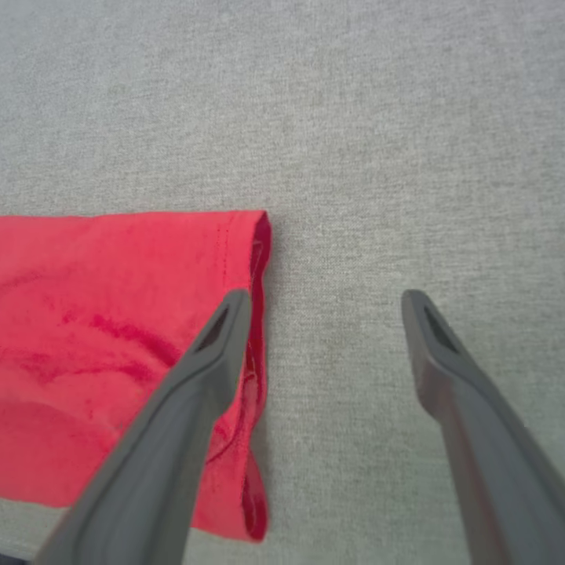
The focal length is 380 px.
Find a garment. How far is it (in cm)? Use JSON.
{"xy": [18, 314], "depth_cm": 18.4}
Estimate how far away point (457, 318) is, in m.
0.146
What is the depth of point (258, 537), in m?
0.146
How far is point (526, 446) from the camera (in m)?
0.064
